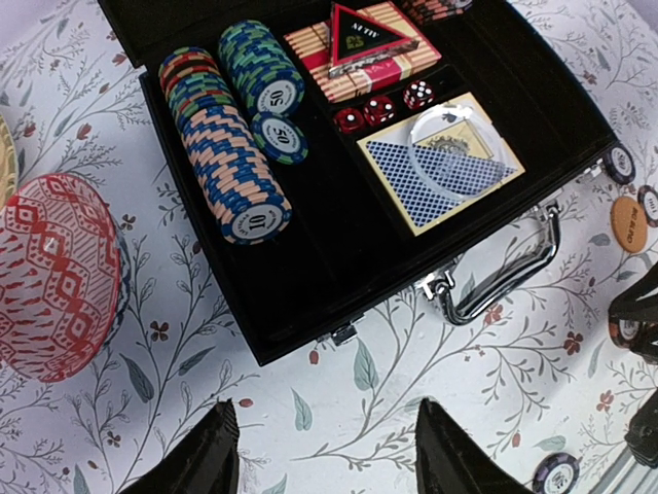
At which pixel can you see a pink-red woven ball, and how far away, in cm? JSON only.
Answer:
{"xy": [51, 278], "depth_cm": 18.7}

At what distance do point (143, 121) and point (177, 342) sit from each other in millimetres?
159

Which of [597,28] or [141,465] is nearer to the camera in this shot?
[141,465]

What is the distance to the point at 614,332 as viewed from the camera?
0.20 meters

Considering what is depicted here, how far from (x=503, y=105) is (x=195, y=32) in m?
0.22

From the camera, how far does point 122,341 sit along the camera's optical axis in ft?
0.64

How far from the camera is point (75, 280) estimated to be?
0.19 metres

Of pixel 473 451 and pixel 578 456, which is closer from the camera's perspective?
pixel 473 451

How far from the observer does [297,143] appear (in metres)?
0.21

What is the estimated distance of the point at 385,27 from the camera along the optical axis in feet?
0.67

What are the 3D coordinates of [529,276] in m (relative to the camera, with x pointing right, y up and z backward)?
(0.134, -0.022, -0.203)

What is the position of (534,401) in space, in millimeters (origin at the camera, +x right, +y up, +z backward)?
(139, -107, -190)

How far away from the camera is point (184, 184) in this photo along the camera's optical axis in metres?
0.18

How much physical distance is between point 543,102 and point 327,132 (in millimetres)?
167

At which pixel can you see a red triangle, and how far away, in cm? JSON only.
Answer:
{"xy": [366, 25], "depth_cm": 20.5}

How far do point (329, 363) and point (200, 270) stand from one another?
9.5 centimetres

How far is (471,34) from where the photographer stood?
238 mm

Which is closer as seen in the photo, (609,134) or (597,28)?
(609,134)

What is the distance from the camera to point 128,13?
166mm

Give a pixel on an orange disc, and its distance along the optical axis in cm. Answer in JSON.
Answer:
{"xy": [628, 222], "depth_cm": 21.6}

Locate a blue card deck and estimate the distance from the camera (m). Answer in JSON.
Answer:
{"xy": [436, 170], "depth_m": 0.189}
